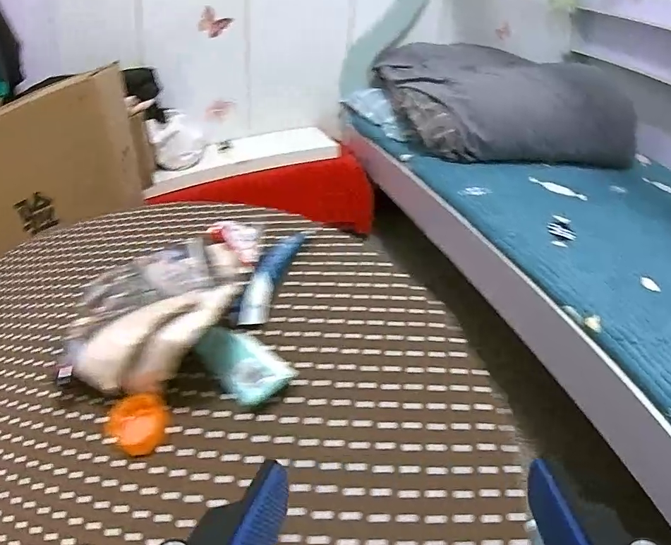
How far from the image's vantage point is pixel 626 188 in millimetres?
1173

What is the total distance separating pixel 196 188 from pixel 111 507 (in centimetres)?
129.5

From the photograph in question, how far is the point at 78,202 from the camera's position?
3.000 feet

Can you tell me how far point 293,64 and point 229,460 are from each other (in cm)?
164.8

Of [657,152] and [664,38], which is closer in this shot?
[664,38]

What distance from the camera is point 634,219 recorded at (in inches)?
38.87

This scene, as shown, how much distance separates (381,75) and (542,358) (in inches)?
47.83

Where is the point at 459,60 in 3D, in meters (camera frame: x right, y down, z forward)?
(0.416, -0.803, 1.430)

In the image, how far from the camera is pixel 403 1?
1.494m

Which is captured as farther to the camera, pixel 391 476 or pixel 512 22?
pixel 512 22

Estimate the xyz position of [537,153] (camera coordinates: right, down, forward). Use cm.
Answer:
(62.1, -40.3, 124.7)

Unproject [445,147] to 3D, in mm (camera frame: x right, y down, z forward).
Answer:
(306, -372, 1208)

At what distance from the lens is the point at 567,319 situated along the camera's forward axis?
0.686 m

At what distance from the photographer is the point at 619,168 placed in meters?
1.337

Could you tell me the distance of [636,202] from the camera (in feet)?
3.579

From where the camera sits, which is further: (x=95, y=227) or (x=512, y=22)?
(x=512, y=22)

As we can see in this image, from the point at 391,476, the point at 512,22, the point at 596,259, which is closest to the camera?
the point at 391,476

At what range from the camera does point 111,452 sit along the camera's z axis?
18.4 cm

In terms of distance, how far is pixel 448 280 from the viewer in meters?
1.447

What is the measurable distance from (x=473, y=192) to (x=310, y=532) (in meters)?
1.035

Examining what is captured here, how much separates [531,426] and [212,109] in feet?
5.003

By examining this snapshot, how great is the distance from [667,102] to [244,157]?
5.524ft

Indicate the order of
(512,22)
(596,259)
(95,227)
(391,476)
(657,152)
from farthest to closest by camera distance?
(512,22)
(657,152)
(596,259)
(95,227)
(391,476)
